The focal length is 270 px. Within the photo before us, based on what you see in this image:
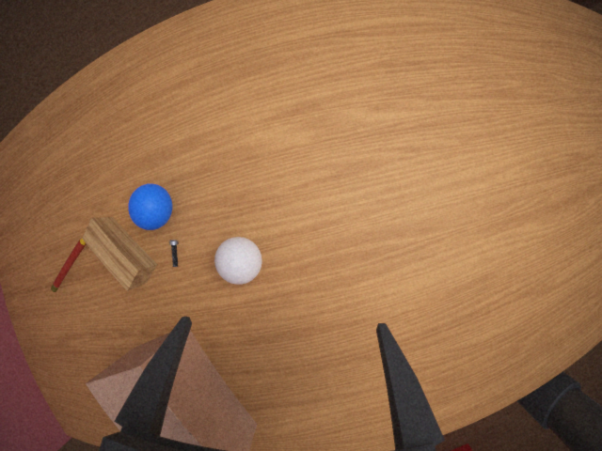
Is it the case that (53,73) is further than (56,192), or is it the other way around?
(53,73)

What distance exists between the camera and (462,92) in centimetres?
22.2

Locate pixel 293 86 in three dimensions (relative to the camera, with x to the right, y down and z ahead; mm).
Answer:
(-7, -129, 232)

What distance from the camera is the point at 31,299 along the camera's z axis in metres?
0.268

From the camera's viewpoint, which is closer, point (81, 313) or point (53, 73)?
point (81, 313)

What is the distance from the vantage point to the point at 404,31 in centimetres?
22.2

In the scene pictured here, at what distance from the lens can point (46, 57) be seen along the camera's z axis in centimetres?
96.6

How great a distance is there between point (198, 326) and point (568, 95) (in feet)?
1.777

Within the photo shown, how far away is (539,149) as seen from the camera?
21.9 cm

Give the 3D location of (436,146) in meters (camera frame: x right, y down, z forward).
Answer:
(0.128, -0.075, 0.227)

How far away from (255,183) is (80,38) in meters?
1.769

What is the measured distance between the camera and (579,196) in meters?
0.216

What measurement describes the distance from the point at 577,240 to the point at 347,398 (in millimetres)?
344

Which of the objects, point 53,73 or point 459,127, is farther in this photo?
point 53,73

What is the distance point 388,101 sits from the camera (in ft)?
0.748

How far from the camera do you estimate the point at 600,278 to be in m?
0.217

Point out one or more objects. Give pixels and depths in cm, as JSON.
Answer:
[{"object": "pen", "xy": [68, 264], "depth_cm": 24.8}, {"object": "bolt", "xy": [174, 252], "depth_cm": 24.0}, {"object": "block", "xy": [118, 252], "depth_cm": 21.3}, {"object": "ball", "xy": [238, 260], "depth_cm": 20.3}, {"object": "box", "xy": [191, 398], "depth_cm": 19.0}]

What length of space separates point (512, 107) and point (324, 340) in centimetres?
32.0
